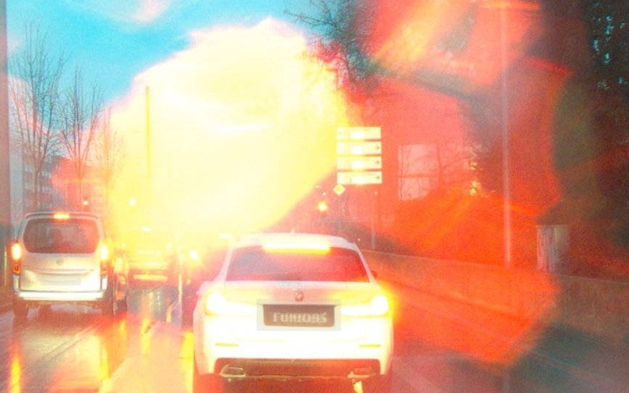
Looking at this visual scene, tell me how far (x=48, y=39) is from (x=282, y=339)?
2680 cm

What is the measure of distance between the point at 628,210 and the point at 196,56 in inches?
1218

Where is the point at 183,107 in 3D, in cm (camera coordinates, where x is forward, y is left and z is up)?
(4665, 522, 338)

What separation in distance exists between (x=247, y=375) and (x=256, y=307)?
0.56 metres

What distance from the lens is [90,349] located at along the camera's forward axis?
20.0m

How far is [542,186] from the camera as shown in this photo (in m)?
24.9

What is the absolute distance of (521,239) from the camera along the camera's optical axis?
85.6 ft

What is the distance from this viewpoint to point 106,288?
20063 millimetres

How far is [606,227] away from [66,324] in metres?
9.11

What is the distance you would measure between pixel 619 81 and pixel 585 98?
0.54 m

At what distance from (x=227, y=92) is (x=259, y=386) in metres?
37.4

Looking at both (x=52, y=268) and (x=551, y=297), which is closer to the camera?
(x=551, y=297)

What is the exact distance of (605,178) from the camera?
64.7ft

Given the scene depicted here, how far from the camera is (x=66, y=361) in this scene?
1997 cm

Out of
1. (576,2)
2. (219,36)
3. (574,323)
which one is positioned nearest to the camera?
(574,323)

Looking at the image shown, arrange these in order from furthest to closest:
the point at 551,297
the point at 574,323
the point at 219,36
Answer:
the point at 219,36 > the point at 551,297 > the point at 574,323

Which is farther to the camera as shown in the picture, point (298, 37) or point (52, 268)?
point (298, 37)

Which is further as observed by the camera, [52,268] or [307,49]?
[307,49]

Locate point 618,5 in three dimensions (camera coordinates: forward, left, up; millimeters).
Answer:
(17760, -4491, 2693)

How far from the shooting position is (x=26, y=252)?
788 inches

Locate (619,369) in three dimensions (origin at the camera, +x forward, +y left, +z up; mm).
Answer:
(12795, -3282, -1774)

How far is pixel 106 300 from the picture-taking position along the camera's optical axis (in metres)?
20.1

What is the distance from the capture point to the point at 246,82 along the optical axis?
46844 mm
